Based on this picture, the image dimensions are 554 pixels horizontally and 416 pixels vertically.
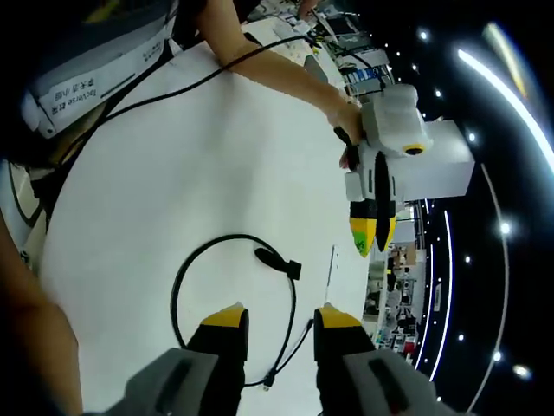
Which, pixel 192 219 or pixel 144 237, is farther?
pixel 192 219

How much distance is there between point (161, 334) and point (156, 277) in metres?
0.074

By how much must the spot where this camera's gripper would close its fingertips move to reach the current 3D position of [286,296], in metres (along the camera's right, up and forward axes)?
(0.003, -0.104, 0.214)

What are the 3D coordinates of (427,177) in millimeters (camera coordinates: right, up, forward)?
(2373, 647, 2144)

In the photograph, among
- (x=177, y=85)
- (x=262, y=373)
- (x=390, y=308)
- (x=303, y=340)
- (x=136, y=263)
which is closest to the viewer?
(x=136, y=263)

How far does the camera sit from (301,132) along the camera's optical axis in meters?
0.451

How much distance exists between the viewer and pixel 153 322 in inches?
5.76

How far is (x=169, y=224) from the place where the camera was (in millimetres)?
184

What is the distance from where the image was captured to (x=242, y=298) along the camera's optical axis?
25.9cm

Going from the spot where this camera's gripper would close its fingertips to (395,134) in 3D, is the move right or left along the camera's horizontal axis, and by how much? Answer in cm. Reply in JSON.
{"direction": "right", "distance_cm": 10.9}

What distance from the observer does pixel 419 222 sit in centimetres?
452.7

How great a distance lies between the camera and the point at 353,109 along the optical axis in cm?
18.9

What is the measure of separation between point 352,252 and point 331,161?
1.267 feet

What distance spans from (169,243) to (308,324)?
38.7 centimetres

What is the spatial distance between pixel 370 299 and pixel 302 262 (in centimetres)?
288.0

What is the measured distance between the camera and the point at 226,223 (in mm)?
251

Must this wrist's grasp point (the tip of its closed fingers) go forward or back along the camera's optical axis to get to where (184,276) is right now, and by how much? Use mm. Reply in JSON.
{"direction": "forward", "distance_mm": 64}

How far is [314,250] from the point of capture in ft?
1.473

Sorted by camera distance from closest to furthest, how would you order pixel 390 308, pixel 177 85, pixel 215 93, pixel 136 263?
pixel 136 263 → pixel 177 85 → pixel 215 93 → pixel 390 308

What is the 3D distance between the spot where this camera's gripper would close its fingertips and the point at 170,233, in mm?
153

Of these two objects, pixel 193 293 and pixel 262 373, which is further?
pixel 262 373

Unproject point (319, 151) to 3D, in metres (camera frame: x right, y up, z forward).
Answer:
(0.128, 0.208, 0.533)

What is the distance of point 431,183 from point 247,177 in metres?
3.194

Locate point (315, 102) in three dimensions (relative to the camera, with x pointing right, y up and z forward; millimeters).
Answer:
(54, 171, 228)

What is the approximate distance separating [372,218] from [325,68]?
1.094 m

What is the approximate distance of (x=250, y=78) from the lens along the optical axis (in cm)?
25.6

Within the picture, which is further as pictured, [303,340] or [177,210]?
[303,340]
